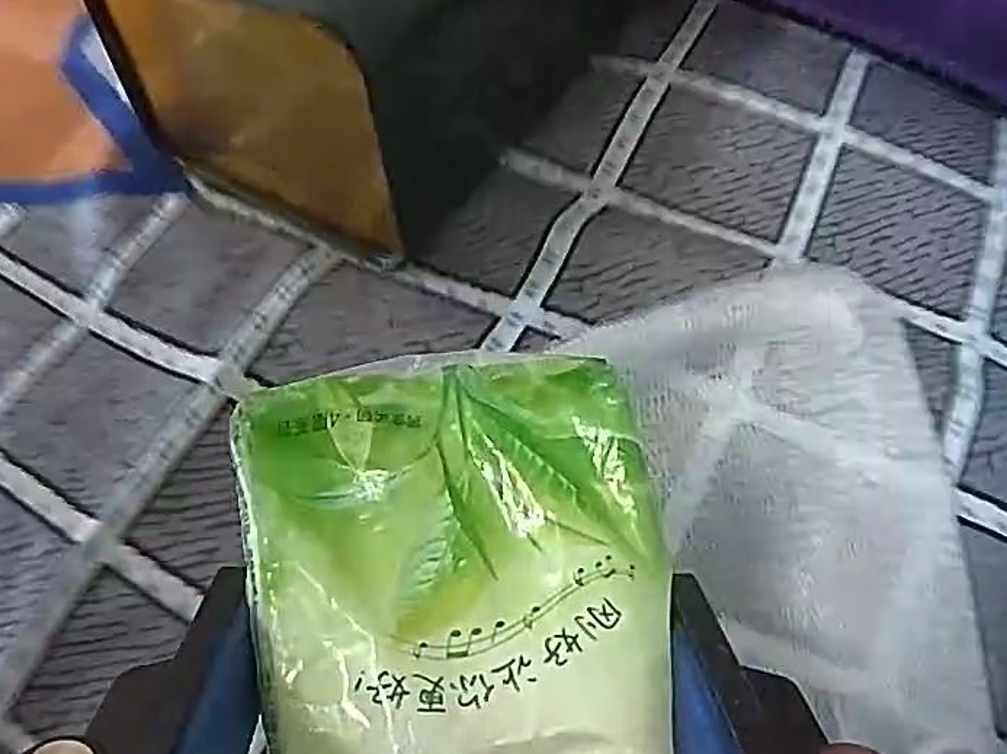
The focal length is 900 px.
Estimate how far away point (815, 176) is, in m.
0.182
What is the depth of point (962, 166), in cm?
18.1
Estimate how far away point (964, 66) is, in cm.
18.5
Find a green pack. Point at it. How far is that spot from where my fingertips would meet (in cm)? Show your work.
Where the fingertips would meet: pixel (464, 610), depth ≈ 12.9 cm
Green pack: pixel (451, 532), depth ≈ 10.8 cm
Ahead = object depth − fingertip depth = 10.8 − 12.9 = -2.1 cm
Right of the fingertips ≈ -0.2 cm
Down from the fingertips ≈ -1.6 cm
Straight-line distance = √(ahead² + right² + down²) = √((-2.1)² + (-0.2)² + (-1.6)²) = 2.6 cm
